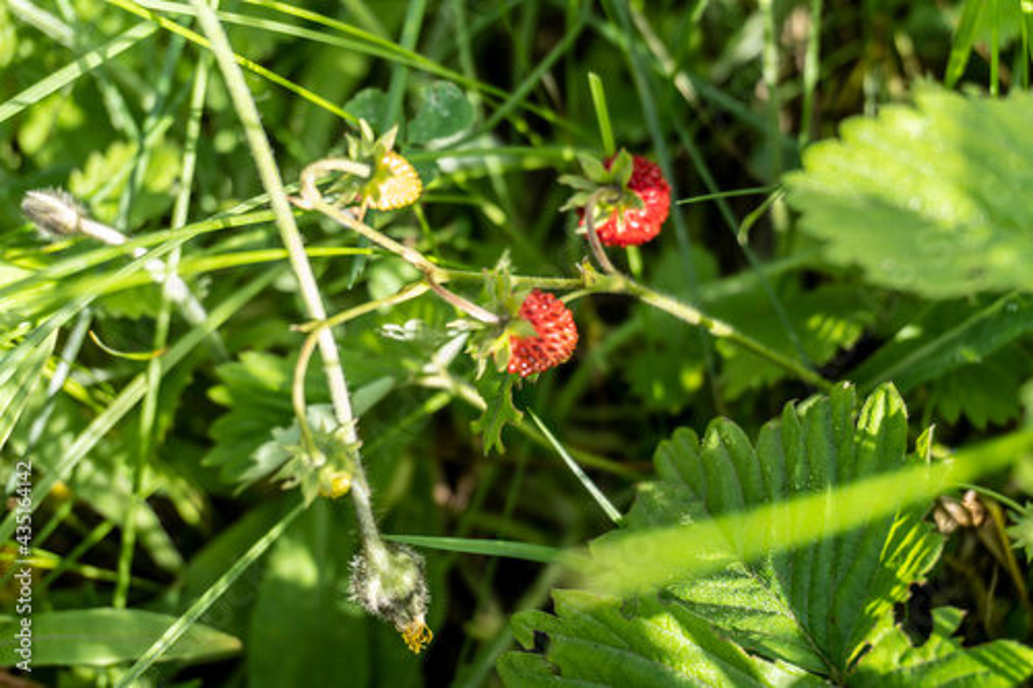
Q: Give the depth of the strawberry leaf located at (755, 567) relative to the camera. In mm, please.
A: 168 mm
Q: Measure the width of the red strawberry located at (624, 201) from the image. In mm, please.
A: 12 mm
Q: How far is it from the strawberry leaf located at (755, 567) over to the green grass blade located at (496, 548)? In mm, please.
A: 32 mm
